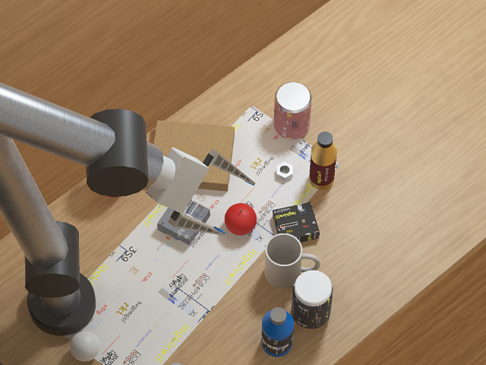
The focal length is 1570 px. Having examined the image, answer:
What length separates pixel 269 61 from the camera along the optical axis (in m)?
3.316

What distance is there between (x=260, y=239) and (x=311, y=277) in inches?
7.93

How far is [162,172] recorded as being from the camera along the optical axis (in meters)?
2.575

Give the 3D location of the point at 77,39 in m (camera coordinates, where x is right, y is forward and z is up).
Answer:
(-0.363, 3.440, 0.312)

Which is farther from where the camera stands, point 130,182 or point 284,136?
point 284,136

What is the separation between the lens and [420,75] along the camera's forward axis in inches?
129.86

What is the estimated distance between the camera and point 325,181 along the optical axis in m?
3.132

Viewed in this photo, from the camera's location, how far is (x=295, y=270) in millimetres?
3001

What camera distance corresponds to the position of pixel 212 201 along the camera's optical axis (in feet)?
10.325

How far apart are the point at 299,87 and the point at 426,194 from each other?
33.3cm

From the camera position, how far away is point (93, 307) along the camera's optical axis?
9.851 feet

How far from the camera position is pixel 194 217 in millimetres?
3096

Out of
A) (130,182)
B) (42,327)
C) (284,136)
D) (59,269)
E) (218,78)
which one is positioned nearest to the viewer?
(130,182)

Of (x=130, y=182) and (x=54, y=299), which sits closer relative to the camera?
(x=130, y=182)

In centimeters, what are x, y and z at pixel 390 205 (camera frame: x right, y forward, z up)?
(29.5, 314.3, -4.6)

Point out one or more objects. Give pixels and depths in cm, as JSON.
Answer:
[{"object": "can", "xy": [292, 110], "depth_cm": 312.5}, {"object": "bottle", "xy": [323, 162], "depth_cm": 306.7}]

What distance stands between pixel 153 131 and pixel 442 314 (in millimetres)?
927

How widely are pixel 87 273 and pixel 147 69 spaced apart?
2.699ft
